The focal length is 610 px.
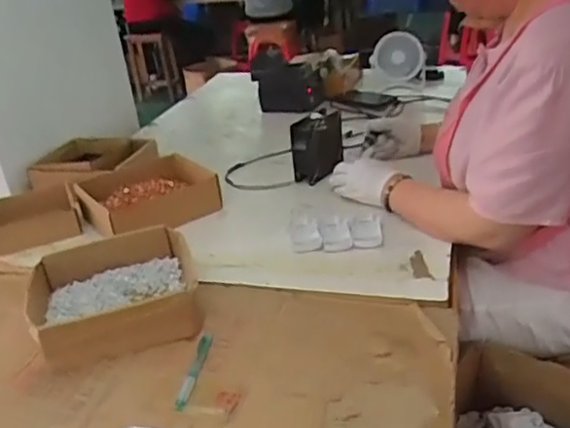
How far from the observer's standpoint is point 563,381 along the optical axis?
0.865 metres

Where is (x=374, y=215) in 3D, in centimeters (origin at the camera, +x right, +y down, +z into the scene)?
(13.9, 0.2, 94.6)

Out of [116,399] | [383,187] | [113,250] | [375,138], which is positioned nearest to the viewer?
[116,399]

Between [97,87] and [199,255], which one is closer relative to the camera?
[199,255]

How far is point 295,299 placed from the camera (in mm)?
815

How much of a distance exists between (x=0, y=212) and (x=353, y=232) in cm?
60.7

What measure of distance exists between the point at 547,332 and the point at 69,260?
69.4 cm

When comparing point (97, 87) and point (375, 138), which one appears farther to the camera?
point (97, 87)

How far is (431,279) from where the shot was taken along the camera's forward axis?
2.682ft

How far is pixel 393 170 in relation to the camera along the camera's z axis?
1008 millimetres

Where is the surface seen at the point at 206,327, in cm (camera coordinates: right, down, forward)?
(-9.9, 14.3, 76.5)

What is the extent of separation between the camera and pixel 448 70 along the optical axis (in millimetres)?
1532

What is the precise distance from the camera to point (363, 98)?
1412 millimetres

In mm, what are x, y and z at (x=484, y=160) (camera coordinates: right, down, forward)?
(272, -72, 826)

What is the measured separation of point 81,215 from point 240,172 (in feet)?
0.965

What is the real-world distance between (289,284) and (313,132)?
32.5 cm

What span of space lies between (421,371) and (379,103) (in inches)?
32.18

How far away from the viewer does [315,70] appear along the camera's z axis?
4.565 feet

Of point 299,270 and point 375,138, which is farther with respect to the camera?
point 375,138

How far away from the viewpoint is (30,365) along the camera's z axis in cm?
72.3

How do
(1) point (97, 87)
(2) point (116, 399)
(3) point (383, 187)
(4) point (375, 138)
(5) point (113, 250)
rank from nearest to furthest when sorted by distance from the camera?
(2) point (116, 399) < (5) point (113, 250) < (3) point (383, 187) < (4) point (375, 138) < (1) point (97, 87)

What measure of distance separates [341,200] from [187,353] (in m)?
0.393

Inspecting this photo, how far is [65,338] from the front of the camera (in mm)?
723
